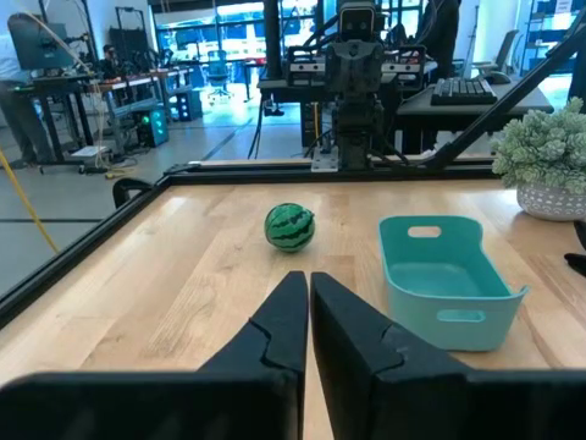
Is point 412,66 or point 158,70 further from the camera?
point 158,70

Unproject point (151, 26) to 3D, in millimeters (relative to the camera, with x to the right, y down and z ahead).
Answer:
(-1661, -2275, 4563)

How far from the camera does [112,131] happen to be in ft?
14.642

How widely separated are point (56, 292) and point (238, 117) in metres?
4.977

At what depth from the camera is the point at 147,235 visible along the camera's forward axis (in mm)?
560

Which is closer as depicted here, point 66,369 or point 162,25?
point 66,369

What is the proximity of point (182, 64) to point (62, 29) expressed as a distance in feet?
4.450

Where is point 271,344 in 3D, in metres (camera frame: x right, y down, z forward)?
(-0.004, 0.021, 0.066)

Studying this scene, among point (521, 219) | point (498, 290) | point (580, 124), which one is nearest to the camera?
point (498, 290)

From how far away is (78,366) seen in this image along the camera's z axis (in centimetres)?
32.0

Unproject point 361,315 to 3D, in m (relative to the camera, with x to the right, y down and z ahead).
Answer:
(0.013, 0.019, 0.078)

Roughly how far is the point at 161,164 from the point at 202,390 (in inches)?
159.57

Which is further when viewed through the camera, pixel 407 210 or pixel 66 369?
pixel 407 210

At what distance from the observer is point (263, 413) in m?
0.036

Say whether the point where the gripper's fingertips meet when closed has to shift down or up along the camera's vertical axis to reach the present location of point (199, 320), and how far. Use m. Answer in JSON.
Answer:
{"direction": "down", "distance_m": 0.076}

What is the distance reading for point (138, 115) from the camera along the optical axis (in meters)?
4.619

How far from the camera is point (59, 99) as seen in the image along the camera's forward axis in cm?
422.9

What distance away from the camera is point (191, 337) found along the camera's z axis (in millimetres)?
349

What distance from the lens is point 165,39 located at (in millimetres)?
4655

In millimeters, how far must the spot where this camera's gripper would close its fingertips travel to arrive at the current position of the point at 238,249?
401

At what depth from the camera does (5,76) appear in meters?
3.557

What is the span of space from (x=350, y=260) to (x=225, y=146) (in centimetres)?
394.6

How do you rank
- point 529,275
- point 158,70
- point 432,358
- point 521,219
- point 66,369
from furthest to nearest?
point 158,70 > point 521,219 > point 529,275 > point 66,369 > point 432,358

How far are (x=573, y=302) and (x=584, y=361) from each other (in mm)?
84

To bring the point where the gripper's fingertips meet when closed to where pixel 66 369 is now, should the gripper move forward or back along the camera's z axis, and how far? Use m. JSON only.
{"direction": "forward", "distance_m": 0.206}

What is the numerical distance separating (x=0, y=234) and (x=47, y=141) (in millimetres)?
1825

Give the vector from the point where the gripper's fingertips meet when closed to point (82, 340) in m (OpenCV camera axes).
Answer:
(-0.198, 0.090, 0.240)
